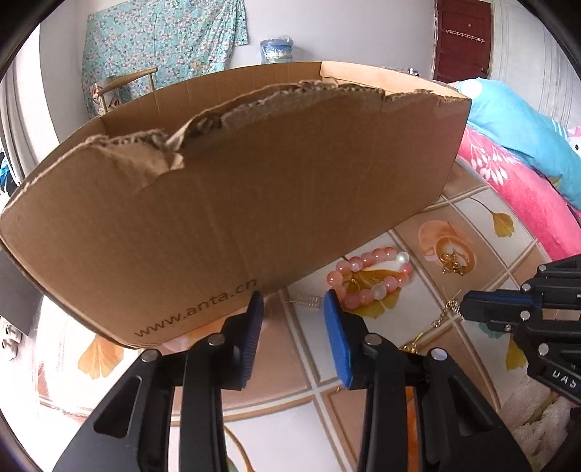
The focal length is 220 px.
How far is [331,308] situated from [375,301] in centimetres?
3.8

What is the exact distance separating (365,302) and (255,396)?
0.08 m

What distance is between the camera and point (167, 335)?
3.84 inches

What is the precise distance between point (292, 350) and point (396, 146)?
0.11 metres

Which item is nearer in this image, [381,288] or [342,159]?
[342,159]

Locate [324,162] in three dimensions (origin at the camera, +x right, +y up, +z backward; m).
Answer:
(0.011, 0.028, -0.072)

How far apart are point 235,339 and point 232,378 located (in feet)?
0.05

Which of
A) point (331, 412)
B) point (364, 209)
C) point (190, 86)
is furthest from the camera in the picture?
point (190, 86)

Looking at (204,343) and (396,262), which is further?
(396,262)

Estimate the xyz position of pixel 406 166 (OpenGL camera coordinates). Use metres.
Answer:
(0.062, 0.041, -0.102)

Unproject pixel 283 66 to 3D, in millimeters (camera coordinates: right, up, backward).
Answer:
(-9, 215, -208)

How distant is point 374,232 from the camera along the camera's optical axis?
5.61 inches

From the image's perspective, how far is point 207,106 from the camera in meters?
0.21

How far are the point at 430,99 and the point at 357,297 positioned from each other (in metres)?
0.11

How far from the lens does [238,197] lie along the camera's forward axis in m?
0.07

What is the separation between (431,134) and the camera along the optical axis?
3.48 inches

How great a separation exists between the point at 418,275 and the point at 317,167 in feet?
0.34

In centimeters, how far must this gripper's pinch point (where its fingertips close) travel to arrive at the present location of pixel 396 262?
7.3

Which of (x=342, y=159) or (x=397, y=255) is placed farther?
(x=397, y=255)

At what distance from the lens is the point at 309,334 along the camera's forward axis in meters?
0.11

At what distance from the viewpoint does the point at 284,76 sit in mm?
217

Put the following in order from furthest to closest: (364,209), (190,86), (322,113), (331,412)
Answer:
1. (190,86)
2. (364,209)
3. (331,412)
4. (322,113)

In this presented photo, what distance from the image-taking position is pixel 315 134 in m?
0.06

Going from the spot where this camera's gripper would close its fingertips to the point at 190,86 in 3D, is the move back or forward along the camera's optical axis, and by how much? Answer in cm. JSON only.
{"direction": "forward", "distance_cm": 5.3}

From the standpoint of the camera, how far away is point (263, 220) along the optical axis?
7.9cm

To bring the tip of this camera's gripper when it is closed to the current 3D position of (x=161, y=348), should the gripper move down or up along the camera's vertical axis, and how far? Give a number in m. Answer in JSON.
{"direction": "down", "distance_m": 0.024}

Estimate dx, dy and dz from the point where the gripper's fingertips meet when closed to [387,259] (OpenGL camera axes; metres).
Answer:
(0.064, 0.024, -0.006)
